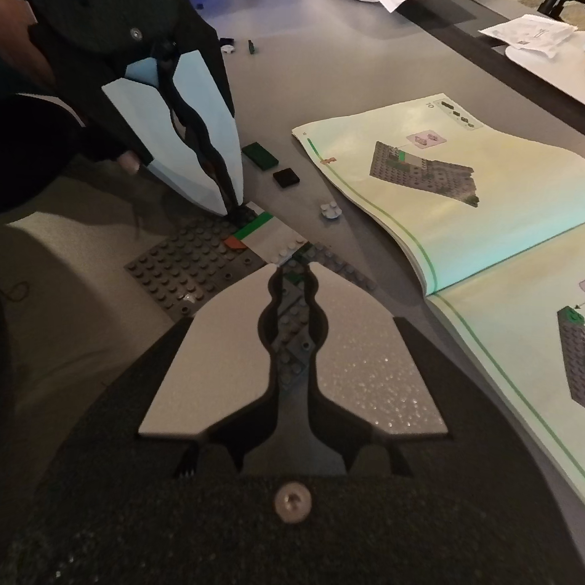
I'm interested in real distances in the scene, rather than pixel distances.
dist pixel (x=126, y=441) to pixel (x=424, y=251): 17.8 cm
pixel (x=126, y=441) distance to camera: 6.3 cm
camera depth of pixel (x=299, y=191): 24.0 cm
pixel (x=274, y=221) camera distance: 21.6 cm
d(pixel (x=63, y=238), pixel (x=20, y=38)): 11.4 cm
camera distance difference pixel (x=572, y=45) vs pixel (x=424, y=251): 18.6 cm
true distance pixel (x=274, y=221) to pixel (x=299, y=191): 4.2 cm
